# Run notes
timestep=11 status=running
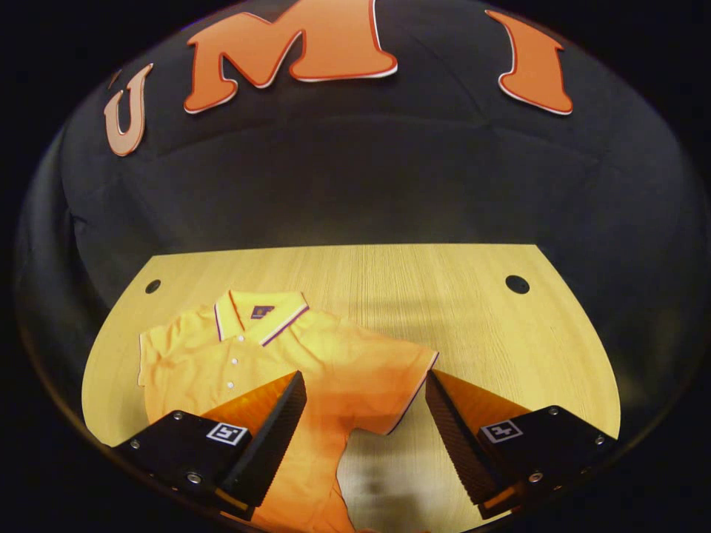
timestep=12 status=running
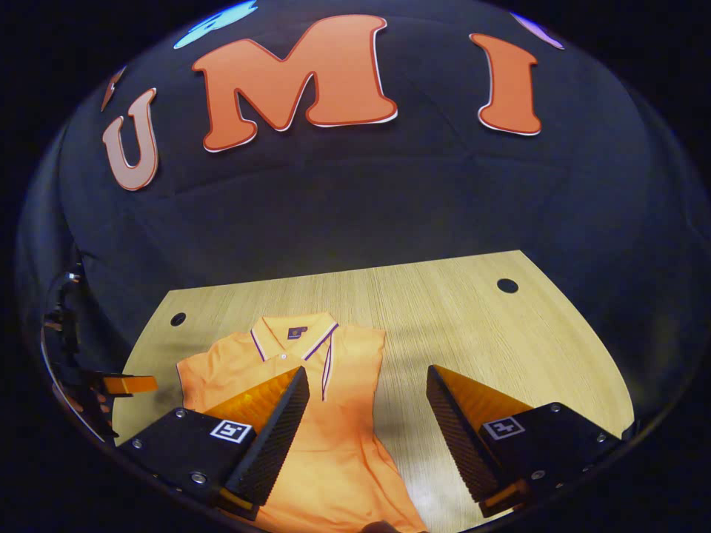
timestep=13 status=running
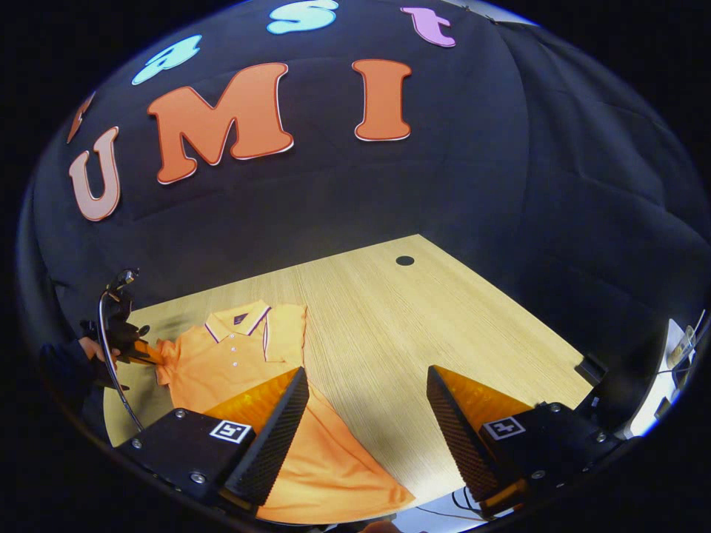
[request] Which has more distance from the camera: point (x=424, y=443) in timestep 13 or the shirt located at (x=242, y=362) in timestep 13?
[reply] shirt located at (x=242, y=362) in timestep 13
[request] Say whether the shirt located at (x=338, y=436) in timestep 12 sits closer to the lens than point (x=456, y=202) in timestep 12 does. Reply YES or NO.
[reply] YES
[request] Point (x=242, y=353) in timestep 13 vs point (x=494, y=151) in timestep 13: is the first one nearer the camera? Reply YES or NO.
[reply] YES
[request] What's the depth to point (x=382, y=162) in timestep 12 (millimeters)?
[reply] 389
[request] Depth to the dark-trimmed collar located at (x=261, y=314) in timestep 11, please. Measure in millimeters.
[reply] 355
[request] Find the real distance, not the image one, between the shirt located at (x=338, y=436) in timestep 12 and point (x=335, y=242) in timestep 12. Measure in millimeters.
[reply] 427
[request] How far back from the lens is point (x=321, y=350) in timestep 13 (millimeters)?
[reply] 406
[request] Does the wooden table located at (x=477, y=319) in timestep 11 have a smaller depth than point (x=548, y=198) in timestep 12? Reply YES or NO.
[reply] YES
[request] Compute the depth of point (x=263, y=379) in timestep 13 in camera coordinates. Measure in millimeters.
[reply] 339
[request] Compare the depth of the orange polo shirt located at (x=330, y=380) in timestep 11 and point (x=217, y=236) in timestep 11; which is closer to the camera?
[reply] orange polo shirt located at (x=330, y=380) in timestep 11
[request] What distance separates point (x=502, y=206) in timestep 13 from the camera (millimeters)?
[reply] 584
